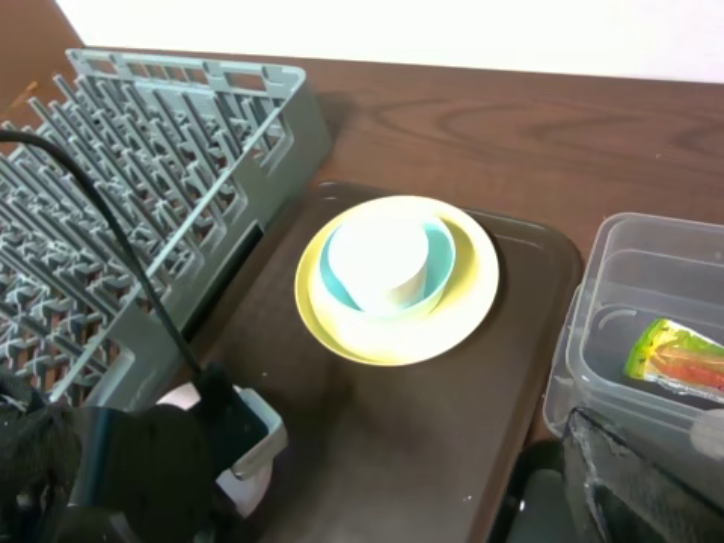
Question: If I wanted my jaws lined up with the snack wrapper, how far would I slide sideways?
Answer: right by 253 mm

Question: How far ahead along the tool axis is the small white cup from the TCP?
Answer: 282 mm

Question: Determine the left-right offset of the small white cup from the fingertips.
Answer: right by 50 mm

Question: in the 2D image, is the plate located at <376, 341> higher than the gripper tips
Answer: yes

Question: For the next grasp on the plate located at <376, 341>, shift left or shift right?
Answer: right

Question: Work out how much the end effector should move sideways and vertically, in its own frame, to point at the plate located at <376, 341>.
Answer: right by 52 mm, down by 162 mm

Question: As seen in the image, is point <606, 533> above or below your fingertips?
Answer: below

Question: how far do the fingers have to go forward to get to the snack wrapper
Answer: 208 mm

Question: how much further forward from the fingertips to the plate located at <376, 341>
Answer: 290 mm

